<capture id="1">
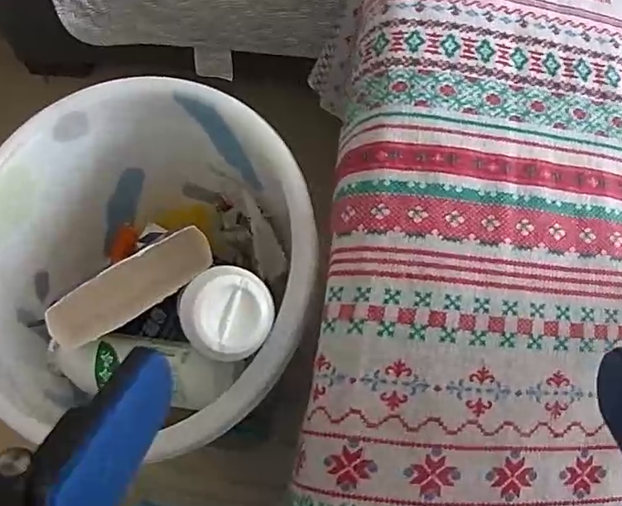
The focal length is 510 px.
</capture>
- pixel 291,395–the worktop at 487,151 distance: 23.1cm
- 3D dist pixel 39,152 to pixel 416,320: 21.5cm
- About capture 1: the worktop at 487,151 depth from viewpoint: 20.6cm
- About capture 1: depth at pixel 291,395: 36.0cm
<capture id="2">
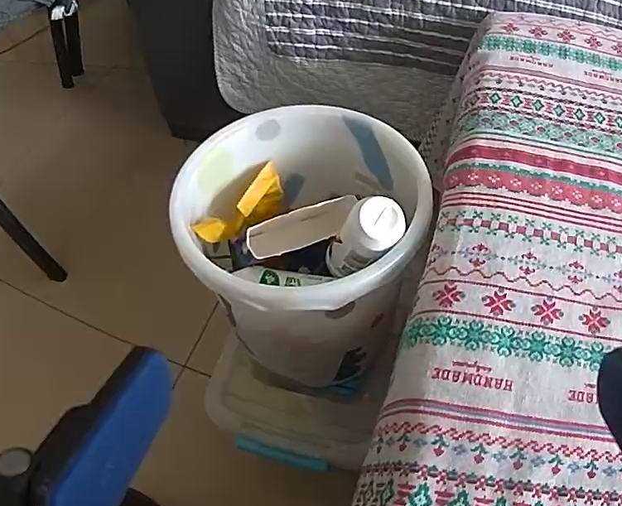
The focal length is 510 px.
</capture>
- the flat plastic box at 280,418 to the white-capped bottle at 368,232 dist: 21.5cm
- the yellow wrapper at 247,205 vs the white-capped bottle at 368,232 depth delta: 7.9cm
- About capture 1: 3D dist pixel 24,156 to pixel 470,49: 24.0cm
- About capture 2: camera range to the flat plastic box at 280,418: 44.2cm
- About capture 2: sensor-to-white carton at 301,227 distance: 37.6cm
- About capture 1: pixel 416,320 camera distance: 18.1cm
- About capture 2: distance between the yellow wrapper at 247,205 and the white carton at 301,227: 5.0cm
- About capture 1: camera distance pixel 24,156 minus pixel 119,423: 15.2cm
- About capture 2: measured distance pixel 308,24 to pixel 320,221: 32.4cm
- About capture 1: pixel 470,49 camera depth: 22.8cm
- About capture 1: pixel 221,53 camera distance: 51.7cm
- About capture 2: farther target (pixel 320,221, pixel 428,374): pixel 320,221
